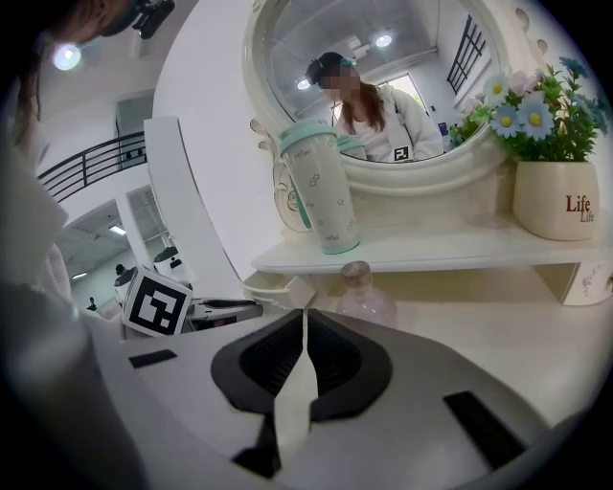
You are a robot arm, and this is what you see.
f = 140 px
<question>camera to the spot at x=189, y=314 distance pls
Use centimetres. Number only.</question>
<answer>13.5</answer>
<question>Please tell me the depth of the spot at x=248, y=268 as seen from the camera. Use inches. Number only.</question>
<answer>31.1</answer>
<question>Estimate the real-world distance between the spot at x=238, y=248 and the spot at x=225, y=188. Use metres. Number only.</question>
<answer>0.332</answer>
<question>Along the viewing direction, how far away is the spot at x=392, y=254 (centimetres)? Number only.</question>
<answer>16.4</answer>
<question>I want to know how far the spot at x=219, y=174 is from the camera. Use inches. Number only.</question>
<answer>21.4</answer>
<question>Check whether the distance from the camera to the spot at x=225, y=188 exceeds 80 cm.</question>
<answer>nope</answer>
